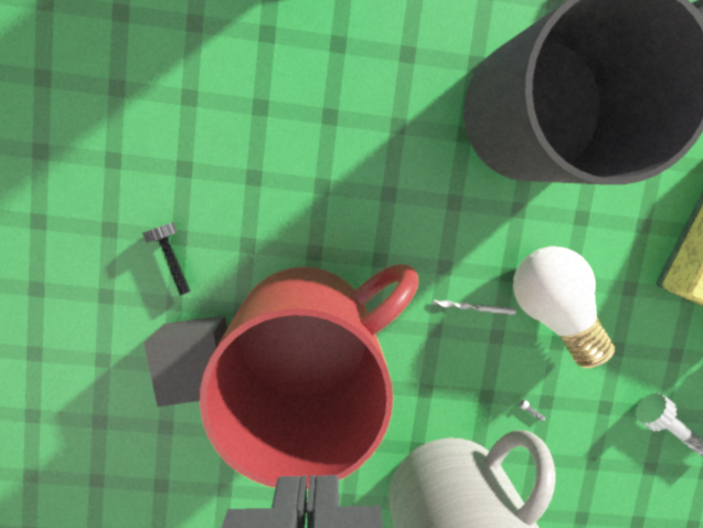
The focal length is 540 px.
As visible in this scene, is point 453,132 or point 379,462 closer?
point 453,132

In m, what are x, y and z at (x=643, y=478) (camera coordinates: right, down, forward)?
(0.209, 0.154, 0.384)

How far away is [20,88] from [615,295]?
394mm

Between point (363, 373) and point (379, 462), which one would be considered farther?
point (379, 462)

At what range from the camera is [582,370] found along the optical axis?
1.206 ft

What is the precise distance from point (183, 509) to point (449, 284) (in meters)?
0.237

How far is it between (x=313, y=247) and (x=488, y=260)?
114 mm

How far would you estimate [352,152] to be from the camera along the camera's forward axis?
334mm

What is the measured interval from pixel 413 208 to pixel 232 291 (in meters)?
0.127

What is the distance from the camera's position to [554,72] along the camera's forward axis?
1.079 ft

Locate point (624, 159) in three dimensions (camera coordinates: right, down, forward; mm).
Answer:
(143, -55, 281)

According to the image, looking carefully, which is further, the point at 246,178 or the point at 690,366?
the point at 690,366

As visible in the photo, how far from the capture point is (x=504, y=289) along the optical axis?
0.355 m

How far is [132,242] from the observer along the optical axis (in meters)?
0.335

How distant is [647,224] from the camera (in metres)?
0.353

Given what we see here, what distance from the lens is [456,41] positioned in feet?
1.070

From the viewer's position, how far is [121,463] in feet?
1.178
